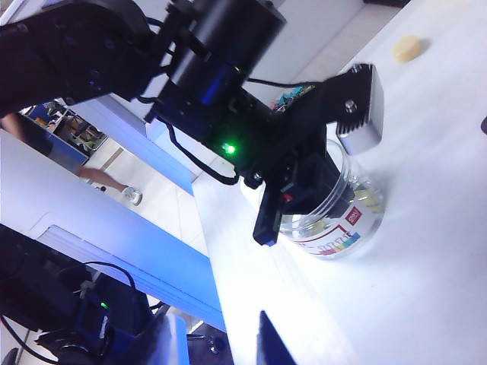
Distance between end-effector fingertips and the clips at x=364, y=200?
approximately 23.2 cm
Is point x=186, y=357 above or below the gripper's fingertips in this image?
below
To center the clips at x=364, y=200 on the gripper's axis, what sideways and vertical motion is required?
right 10.6 cm; down 8.9 cm
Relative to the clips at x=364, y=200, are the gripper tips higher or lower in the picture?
lower
